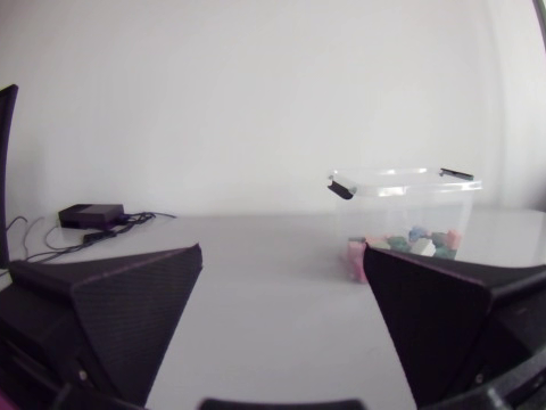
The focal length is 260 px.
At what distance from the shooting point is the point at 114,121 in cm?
74.5

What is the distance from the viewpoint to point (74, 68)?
68.3 cm

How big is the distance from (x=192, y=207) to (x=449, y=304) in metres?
0.83

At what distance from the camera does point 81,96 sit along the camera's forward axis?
715mm

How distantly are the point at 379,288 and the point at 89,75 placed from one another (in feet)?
3.53

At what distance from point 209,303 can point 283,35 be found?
0.75 metres

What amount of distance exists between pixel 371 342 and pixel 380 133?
0.66 meters

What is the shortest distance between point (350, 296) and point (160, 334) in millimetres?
371

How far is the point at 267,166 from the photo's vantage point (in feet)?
2.58

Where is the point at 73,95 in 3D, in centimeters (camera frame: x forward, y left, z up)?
(71.3, 78.6, 40.5)

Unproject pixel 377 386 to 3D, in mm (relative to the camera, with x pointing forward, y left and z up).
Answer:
(213, -109, -200)

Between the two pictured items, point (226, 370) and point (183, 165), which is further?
point (183, 165)

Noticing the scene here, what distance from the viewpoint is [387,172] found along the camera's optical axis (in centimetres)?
51.7

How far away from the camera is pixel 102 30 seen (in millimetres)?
646

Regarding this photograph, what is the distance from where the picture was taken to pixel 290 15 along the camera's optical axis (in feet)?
2.14

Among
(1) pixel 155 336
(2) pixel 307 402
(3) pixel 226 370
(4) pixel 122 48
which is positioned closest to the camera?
(1) pixel 155 336

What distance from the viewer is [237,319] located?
350mm

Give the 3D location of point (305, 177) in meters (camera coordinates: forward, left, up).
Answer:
(0.794, -0.101, 0.086)

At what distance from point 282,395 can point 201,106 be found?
0.76m

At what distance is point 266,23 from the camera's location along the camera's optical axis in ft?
2.17

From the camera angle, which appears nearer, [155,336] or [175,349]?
[155,336]

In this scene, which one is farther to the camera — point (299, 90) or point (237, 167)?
point (237, 167)

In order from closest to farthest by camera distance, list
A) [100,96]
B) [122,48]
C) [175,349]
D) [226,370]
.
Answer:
[226,370] → [175,349] → [122,48] → [100,96]
